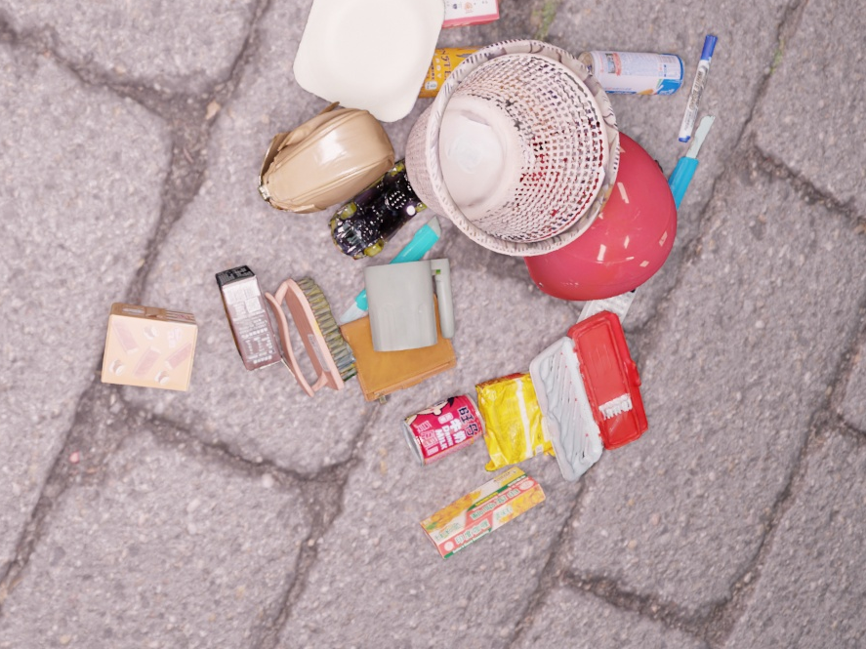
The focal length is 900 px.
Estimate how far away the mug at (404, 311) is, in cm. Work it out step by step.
Edges: (405, 262), (413, 349)
Real size across the line of sight ≈ 10.7 cm
Apparent size = √((413 − 405)² + (349 − 262)²) = 87 px
Distance = focal length × real size / apparent size = 900 × 10.7 / 87 = 110.7 cm
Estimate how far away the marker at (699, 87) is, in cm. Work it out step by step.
Edges: (712, 34), (683, 142)
Real size across the line of sight ≈ 15.3 cm
Apparent size = √((712 − 683)² + (142 − 34)²) = 112 px
Distance = focal length × real size / apparent size = 900 × 15.3 / 112 = 122.9 cm
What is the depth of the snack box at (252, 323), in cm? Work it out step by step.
Edges: (233, 267), (265, 367)
Real size across the line of sight ≈ 12.2 cm
Apparent size = √((265 − 233)² + (367 − 267)²) = 105 px
Distance = focal length × real size / apparent size = 900 × 12.2 / 105 = 104.6 cm
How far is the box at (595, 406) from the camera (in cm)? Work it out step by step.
Edges: (574, 325), (615, 448)
Real size across the line of sight ≈ 17.6 cm
Apparent size = √((615 − 574)² + (448 − 325)²) = 130 px
Distance = focal length × real size / apparent size = 900 × 17.6 / 130 = 121.8 cm
